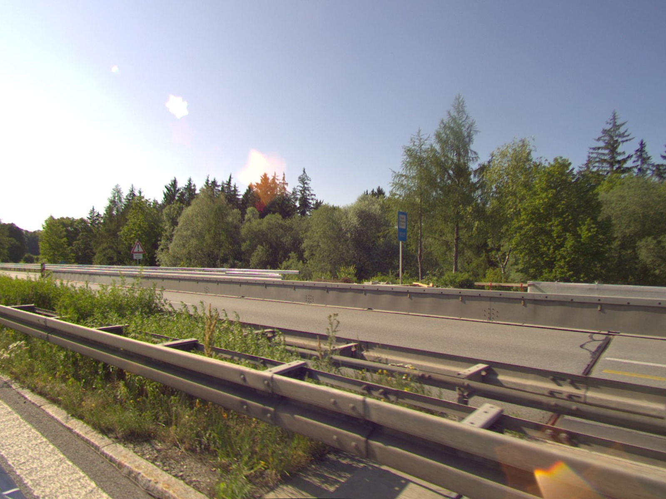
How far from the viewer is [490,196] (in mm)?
20740

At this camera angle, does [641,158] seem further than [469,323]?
Yes

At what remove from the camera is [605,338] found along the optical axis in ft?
27.9

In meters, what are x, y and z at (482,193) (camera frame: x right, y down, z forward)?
(7.70, -2.80, 22.00)

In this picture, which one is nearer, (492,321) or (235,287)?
(492,321)

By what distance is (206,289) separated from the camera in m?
17.9

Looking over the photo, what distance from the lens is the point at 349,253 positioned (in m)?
41.2

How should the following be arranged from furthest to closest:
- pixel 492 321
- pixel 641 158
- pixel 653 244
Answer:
pixel 641 158 > pixel 653 244 > pixel 492 321

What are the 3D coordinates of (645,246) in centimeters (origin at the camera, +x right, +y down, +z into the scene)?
(1854, -16, 2598)

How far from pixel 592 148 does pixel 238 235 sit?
152ft

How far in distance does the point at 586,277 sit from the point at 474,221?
16.4 ft

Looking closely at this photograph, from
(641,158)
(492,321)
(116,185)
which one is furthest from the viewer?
(641,158)

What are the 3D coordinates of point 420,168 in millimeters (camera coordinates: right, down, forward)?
(4446, -4047, 21522)

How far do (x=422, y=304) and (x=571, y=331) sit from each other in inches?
141

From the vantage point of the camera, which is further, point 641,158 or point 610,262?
point 641,158

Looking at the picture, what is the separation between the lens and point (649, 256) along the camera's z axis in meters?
25.7

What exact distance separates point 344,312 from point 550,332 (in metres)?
5.23

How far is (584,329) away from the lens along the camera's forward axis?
9316 millimetres

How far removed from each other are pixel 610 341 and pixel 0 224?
95.2m

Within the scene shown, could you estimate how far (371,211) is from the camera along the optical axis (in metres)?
41.1

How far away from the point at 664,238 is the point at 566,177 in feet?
43.7

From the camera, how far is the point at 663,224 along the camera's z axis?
27579 mm

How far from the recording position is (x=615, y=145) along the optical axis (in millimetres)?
51823
